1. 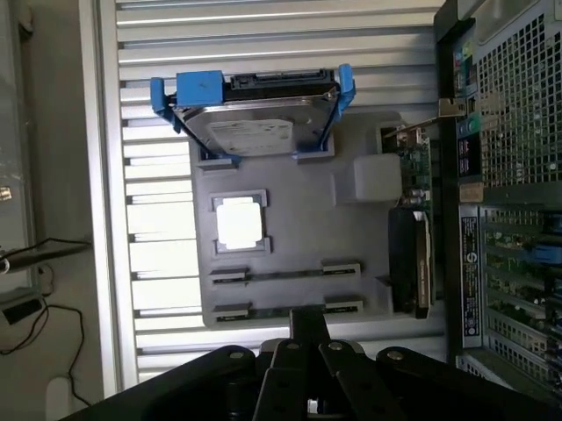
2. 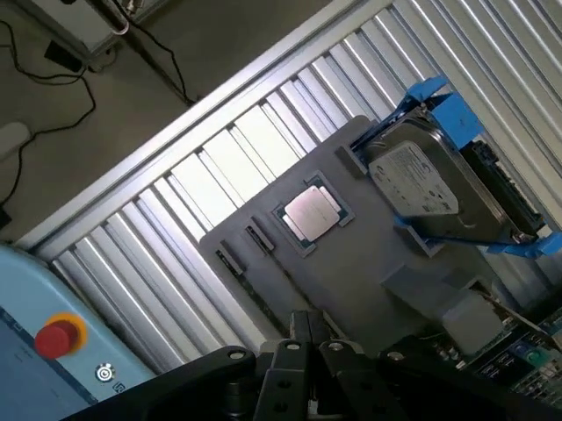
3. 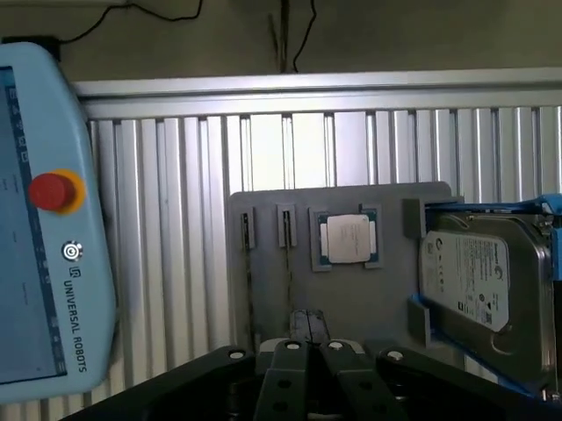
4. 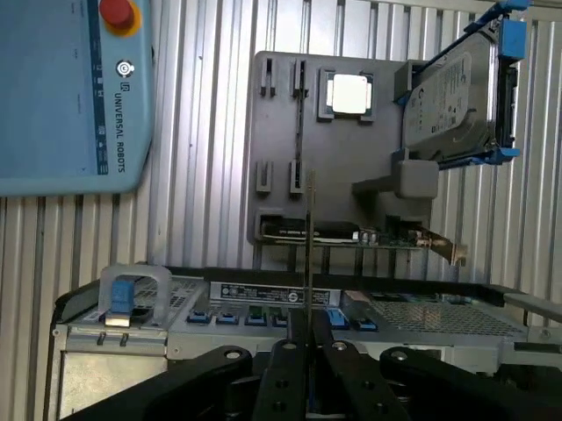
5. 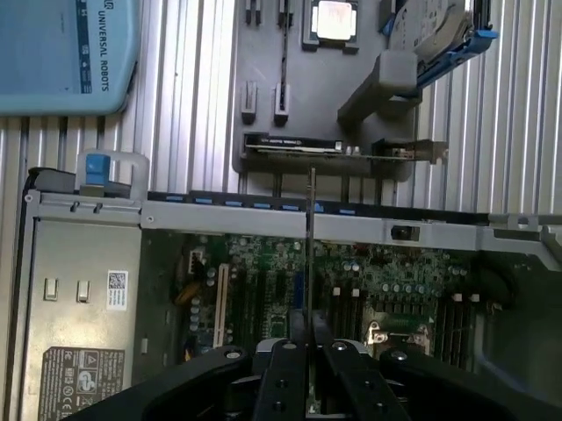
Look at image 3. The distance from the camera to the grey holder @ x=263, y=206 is 31.9 cm.
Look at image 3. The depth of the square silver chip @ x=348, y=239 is 30.6 cm.
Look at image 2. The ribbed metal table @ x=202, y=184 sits 34.5 cm from the camera.
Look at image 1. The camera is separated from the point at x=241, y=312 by 32.9 cm.
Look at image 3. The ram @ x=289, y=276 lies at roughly 31.8 cm from the camera.
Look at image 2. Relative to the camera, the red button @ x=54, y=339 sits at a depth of 28.3 cm.
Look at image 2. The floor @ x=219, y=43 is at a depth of 116.6 cm.
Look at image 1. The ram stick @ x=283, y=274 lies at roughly 34.9 cm from the camera.
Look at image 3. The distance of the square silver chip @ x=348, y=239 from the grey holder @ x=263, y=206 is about 8.2 cm.
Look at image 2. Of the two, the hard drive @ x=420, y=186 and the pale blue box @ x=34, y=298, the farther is the pale blue box.
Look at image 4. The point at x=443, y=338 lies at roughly 24.5 cm from the camera.
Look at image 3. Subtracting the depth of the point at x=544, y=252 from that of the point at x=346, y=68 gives 97.1 cm.
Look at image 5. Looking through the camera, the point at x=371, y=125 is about 39.6 cm away.
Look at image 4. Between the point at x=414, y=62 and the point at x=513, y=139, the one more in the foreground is the point at x=513, y=139.
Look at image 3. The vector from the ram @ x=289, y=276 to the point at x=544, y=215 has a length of 19.9 cm.
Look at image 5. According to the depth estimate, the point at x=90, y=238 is 21.8 cm from the camera.
